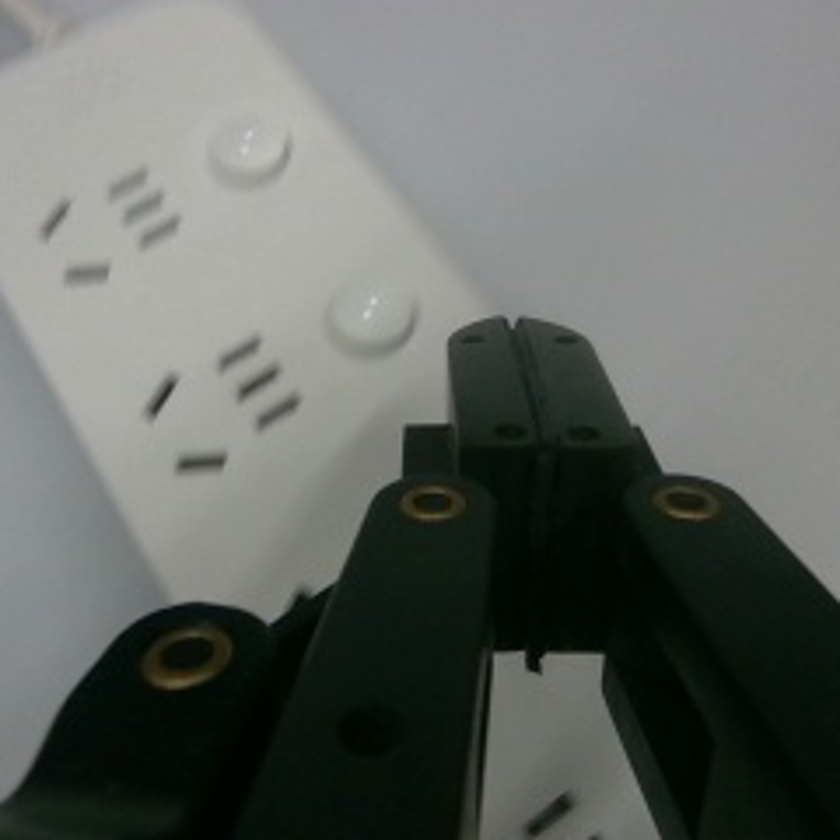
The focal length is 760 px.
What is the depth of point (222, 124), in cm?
14.0
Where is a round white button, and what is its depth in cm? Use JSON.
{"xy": [372, 306], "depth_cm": 12.6}
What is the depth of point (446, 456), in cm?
9.1
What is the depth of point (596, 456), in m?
0.082
